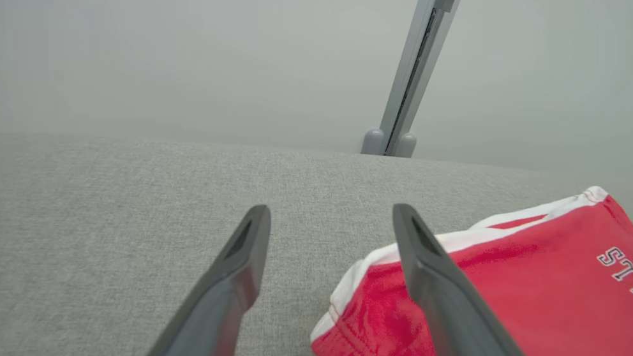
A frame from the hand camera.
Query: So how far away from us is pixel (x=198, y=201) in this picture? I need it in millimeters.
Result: 227
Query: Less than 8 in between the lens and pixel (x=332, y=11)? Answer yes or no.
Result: no
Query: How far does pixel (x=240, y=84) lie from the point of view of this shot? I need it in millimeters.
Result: 579
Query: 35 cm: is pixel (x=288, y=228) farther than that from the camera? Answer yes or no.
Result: no
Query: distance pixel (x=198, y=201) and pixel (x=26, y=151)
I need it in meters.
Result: 0.162
